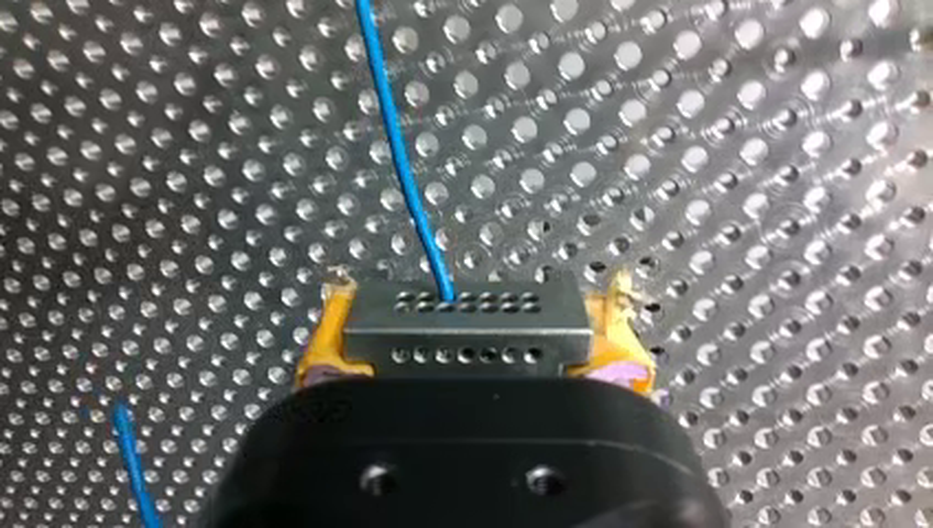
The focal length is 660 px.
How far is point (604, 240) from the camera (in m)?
0.262
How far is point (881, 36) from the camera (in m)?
0.214
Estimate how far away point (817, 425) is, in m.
0.268
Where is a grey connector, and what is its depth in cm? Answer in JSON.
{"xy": [463, 335], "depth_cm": 11.3}
